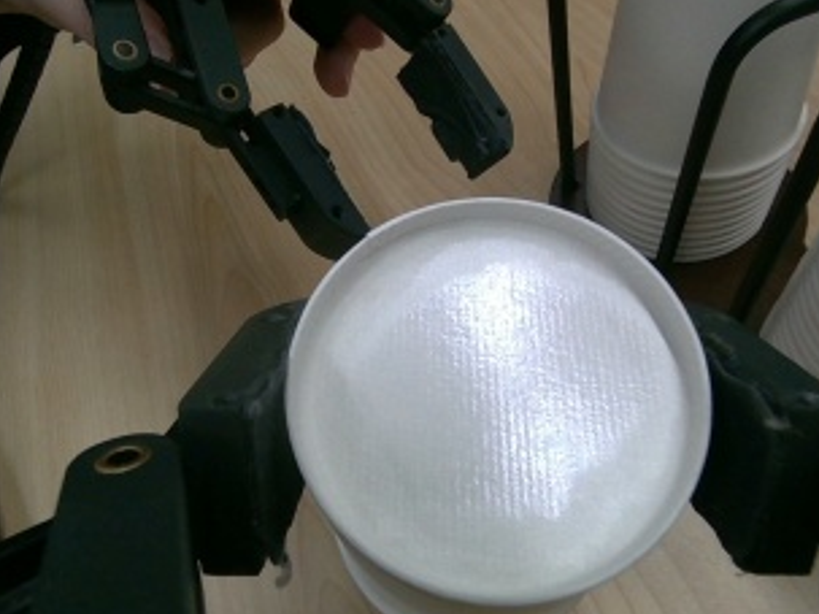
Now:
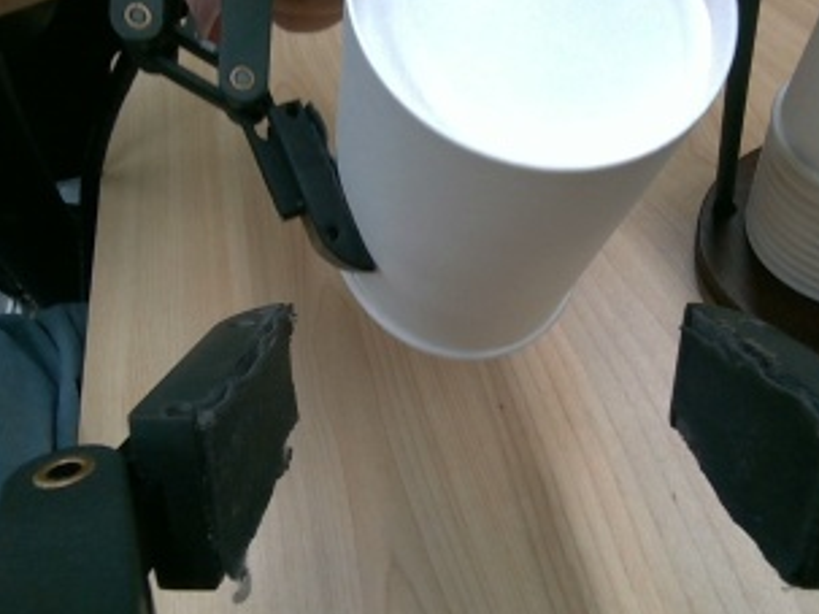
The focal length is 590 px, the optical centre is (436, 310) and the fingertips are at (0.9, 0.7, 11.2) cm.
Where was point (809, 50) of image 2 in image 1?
[607, 58]
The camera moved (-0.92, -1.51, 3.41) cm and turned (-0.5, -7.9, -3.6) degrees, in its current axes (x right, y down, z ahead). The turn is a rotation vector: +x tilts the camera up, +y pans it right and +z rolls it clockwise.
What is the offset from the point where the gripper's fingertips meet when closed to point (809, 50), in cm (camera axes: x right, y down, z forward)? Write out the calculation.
Match in image 1: (607, 58)
Lens distortion: small
Corrected for the turn = (607, 58) rotated by (0.5, 7.9, 3.6) degrees = (717, 53)
Parallax in x = 717 - 809 = -92 px
Pixels from centre = 717 - 436 = 281 px
Depth = (focal length · move right - pixels from centre · move ahead) / parallax = (590 · (-0.92) - 281 · 3.41) / (-92) = (-542.8 - 958.21) / (-92) = -1501.01 / (-92) = 16.3 cm
Right of the camera ≈ 10.4 cm
Down from the camera ≈ -7.3 cm
From the fingertips = (right, down, depth) - fingertips = (10.4, -7.3, 16.3) - (0.9, 0.7, 11.2) = (9.5, -8.0, 5.1) cm
Is that point where the fingertips would close? no
